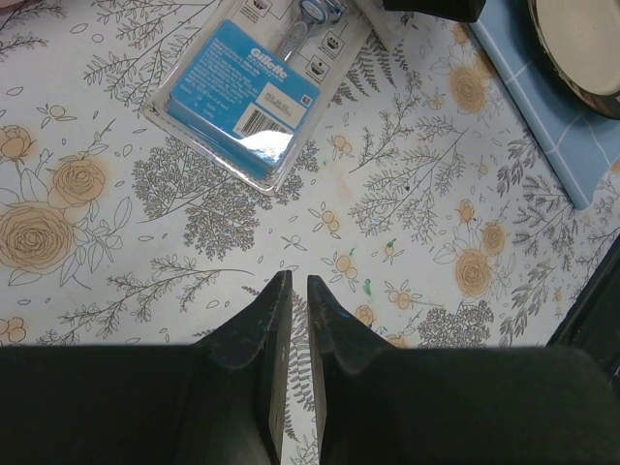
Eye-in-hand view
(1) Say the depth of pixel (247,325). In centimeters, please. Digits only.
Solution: 9.2
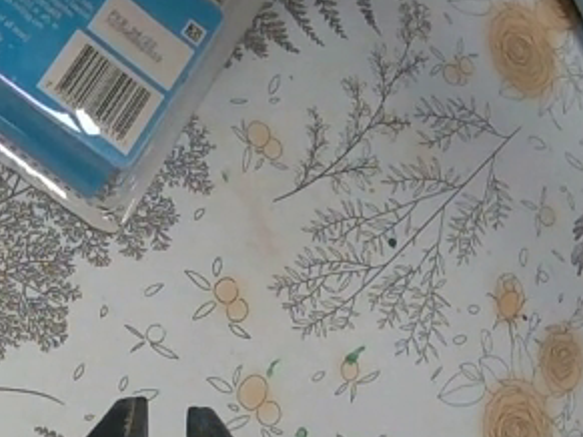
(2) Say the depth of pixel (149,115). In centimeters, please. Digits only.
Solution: 25.0
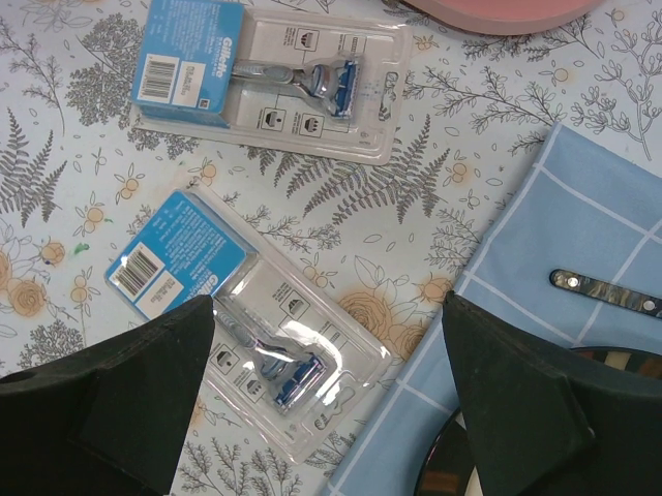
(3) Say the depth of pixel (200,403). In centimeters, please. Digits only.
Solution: 28.6
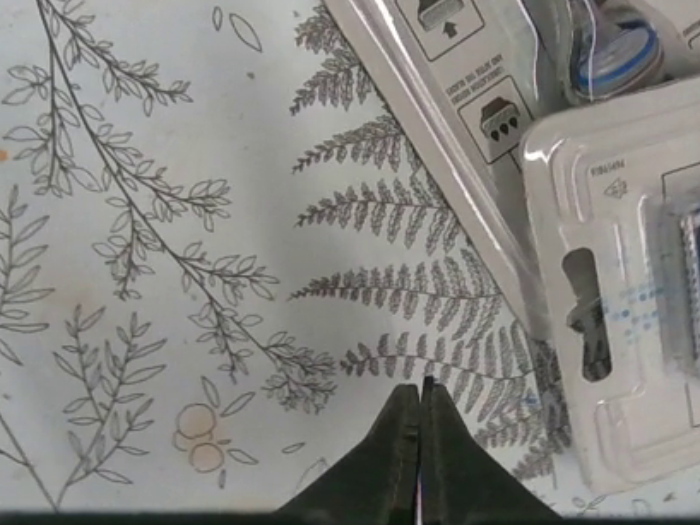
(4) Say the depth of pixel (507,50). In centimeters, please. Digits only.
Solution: 16.1
